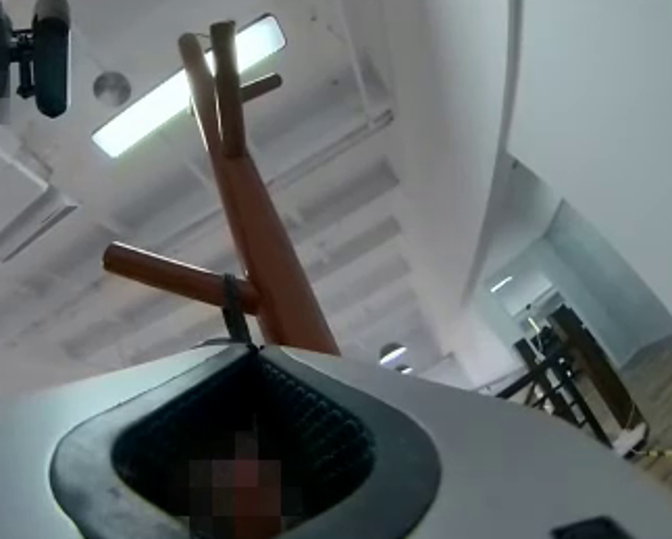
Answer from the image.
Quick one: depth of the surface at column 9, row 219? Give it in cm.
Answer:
Approximately 128 cm
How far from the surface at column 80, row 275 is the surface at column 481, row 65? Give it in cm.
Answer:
Approximately 391 cm
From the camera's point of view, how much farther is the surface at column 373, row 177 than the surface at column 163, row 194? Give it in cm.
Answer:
Approximately 115 cm
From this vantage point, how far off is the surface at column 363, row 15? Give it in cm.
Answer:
Approximately 179 cm
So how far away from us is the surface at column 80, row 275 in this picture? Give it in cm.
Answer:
Approximately 272 cm
